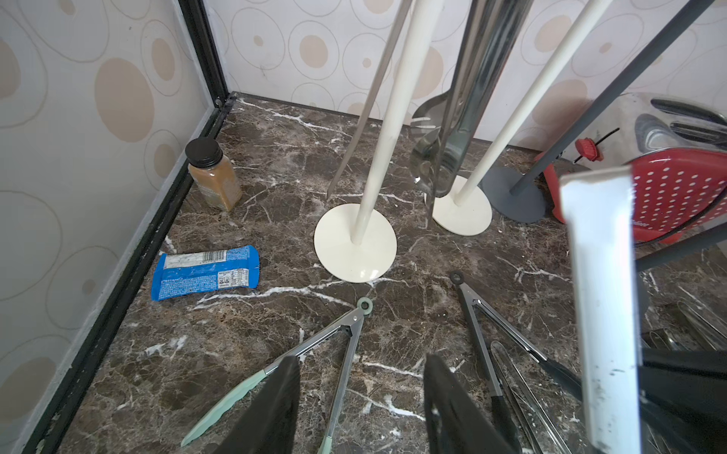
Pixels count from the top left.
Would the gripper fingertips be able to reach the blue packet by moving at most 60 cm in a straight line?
yes

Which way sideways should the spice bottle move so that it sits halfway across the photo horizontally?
right

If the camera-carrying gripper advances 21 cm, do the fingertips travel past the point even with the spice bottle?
no

